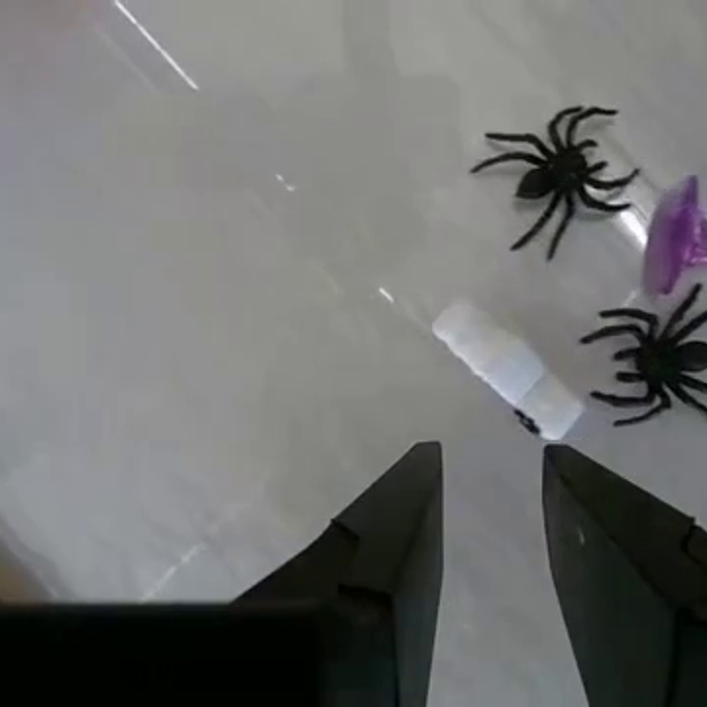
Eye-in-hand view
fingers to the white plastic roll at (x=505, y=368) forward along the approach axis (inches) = 1.2
